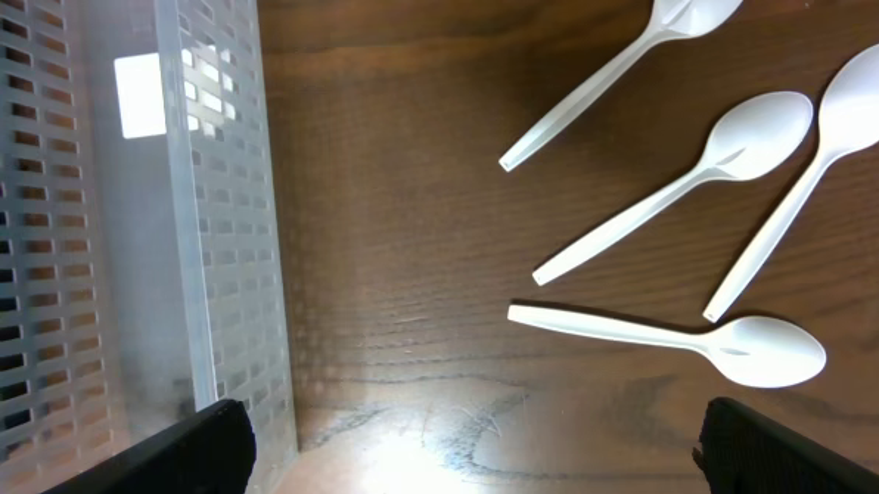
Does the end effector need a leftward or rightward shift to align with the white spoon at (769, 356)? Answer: Right
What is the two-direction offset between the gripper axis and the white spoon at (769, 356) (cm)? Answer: 15.7 centimeters to the right, 7.6 centimeters down
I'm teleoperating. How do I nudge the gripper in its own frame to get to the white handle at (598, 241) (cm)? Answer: 6.8 centimeters to the right, 2.3 centimeters down, 16.4 centimeters forward
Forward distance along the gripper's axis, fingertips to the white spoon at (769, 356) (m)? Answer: Roughly 0.135 meters
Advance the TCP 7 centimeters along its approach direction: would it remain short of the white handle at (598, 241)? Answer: Yes
